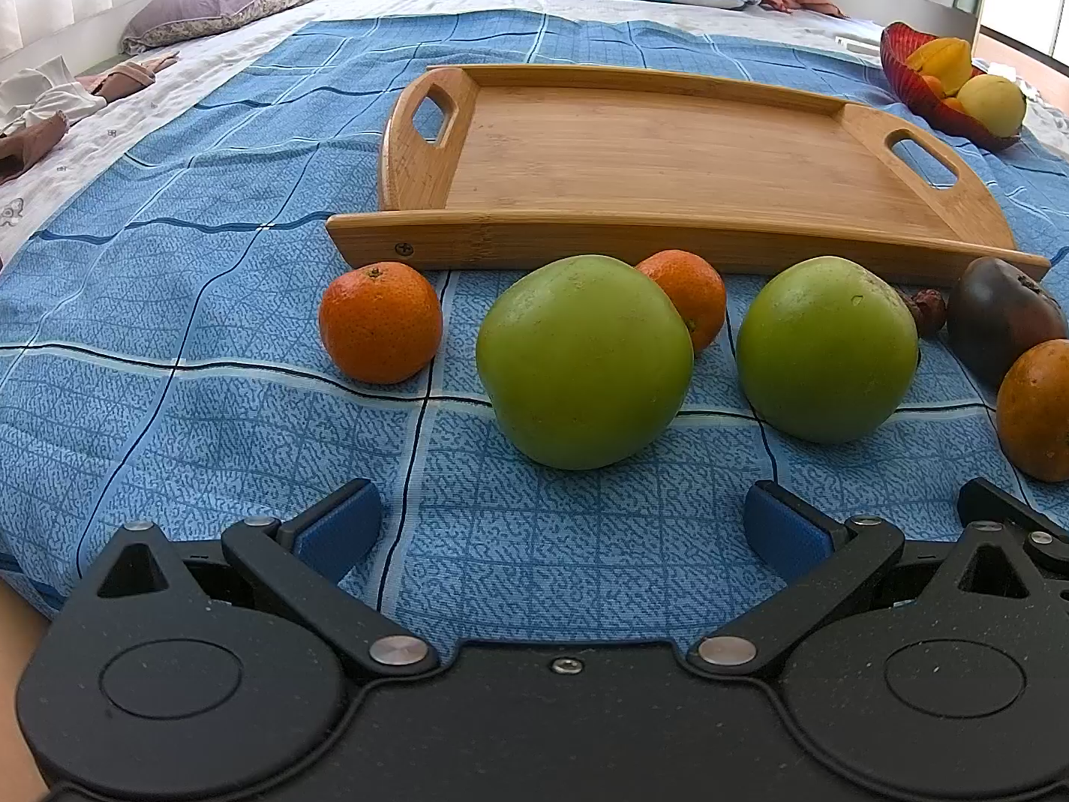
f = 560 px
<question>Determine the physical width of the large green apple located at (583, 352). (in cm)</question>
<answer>5.3</answer>
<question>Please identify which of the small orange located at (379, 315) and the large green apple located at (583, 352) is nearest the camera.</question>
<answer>large green apple</answer>
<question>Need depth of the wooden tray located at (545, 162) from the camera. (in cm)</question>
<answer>29.6</answer>
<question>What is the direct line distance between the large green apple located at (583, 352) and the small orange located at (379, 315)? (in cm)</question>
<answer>6.9</answer>
